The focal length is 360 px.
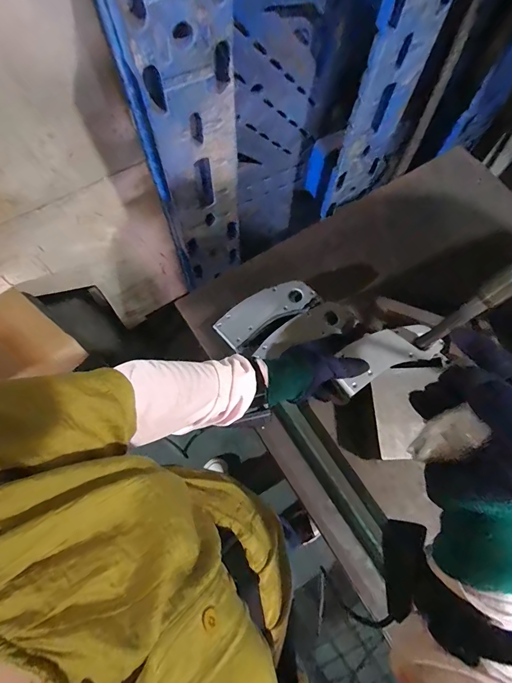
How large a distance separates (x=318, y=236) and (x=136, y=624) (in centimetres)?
69.3

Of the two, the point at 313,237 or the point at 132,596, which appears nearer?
the point at 132,596

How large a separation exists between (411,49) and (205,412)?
745 mm

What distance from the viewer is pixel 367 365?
1.702 feet

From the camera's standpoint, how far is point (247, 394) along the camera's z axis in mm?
448

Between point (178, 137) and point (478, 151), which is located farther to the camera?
point (478, 151)

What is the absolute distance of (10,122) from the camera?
587 millimetres

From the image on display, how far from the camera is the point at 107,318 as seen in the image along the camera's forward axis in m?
1.667

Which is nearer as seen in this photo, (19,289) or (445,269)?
(445,269)

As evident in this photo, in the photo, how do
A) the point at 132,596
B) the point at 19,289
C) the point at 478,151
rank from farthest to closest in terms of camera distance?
the point at 478,151 → the point at 19,289 → the point at 132,596

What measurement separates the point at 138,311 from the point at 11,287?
1.479 ft

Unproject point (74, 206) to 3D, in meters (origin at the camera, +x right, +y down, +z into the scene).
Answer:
(-0.402, -0.299, 0.793)

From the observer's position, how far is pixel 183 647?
0.206 meters

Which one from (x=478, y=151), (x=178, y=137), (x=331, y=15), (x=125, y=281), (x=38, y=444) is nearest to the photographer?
(x=38, y=444)

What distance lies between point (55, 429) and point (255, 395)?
240 millimetres

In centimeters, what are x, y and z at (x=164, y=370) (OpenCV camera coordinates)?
(-10.5, 3.4, 41.1)

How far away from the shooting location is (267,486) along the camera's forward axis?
1288 millimetres

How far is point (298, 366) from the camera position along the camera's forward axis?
1.614 feet

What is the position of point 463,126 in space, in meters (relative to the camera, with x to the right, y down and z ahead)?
(0.580, -0.601, 1.001)

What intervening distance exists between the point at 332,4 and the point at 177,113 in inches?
14.54

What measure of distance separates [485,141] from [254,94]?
0.930m

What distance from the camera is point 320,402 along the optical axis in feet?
1.882

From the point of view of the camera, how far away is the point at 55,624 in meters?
0.179
